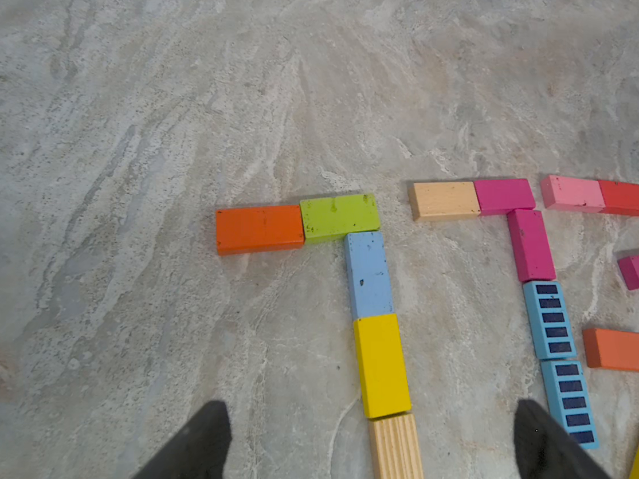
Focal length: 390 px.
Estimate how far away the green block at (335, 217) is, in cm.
30.8
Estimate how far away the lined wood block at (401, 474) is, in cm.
24.7
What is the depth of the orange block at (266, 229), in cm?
27.2
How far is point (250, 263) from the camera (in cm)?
28.4
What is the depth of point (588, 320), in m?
0.34
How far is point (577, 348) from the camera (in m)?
0.33
